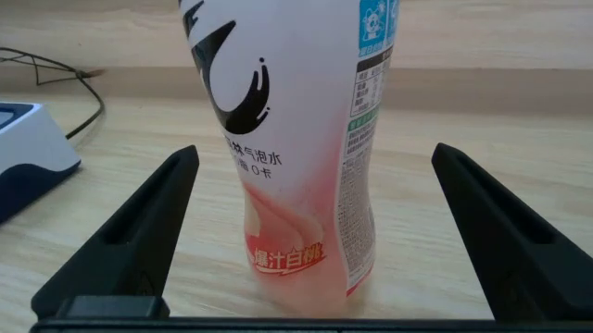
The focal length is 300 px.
<question>distance from camera to pixel (332, 259)?</question>
<answer>12.7 centimetres.</answer>
<question>I'd like the distance from the camera to the bottle near (301, 157).</question>
<answer>9.4 centimetres.</answer>
<question>Given pixel (47, 240) and pixel (354, 163), return the one closer to the camera.</question>
<answer>Pixel (354, 163).</answer>
